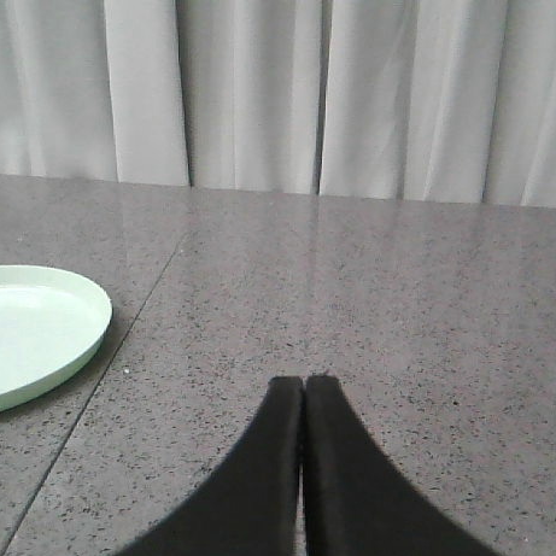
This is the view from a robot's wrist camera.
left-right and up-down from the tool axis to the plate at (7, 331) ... left by 21.5 centimeters, then down by 12.9 centimeters
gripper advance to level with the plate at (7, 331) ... 29.3 centimeters
